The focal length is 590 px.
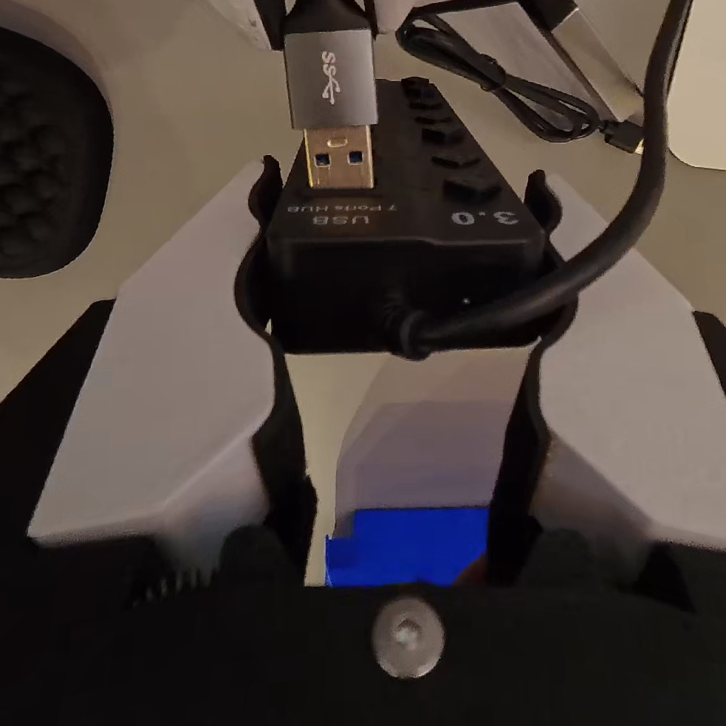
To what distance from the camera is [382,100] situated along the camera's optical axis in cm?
14.4

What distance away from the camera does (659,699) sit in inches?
2.05

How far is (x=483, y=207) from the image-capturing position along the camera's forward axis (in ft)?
0.332

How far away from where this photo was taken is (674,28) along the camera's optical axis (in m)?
0.167

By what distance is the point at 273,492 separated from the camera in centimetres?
8.0

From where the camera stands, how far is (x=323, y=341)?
0.331 feet

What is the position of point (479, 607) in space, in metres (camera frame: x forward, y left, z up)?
(0.057, -0.011, -0.020)

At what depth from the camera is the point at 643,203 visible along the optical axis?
0.089 meters

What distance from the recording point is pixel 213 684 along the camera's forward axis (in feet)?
0.179

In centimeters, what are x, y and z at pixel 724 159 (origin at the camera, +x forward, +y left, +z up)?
(30.9, -20.8, 11.7)

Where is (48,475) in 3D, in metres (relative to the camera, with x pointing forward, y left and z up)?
(0.073, 0.034, -0.011)

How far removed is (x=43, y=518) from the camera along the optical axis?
0.229 feet
